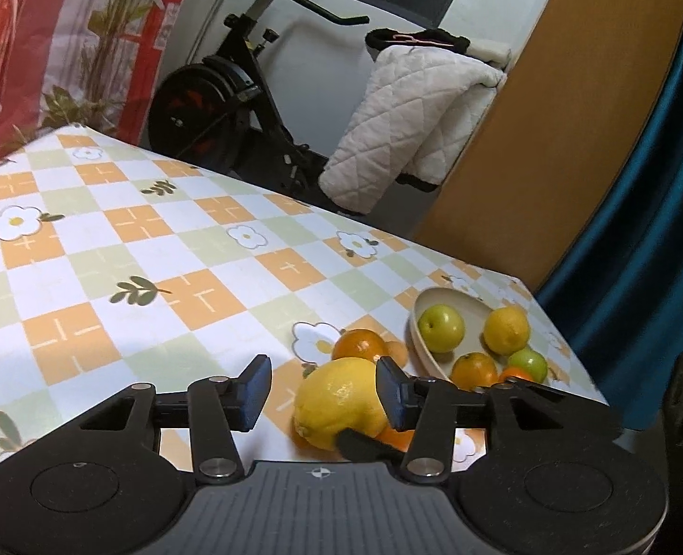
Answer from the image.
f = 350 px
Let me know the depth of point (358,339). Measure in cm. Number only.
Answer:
24.6
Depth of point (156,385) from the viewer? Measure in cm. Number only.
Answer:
18.5
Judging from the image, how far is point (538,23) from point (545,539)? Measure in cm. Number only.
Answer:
79.8
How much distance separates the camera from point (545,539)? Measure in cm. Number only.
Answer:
3.6
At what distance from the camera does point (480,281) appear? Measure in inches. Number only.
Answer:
22.2
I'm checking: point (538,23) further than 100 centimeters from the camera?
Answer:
no
